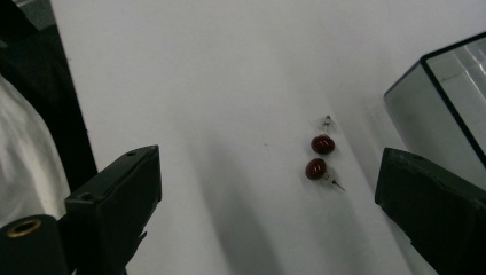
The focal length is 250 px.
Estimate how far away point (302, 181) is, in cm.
12.5
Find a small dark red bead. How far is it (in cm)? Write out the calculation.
Position in the image: (322, 146)
Opposite edges: (312, 148), (332, 141)
Apparent span = sqrt((332 - 312)^2 + (148 - 141)^2) = 21 px
Actual span: about 1.0 cm
Distance = focal length * actual span / apparent span = 250 * 1.0 / 21 = 11.9 cm
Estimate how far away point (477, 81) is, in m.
0.123
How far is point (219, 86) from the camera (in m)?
0.142
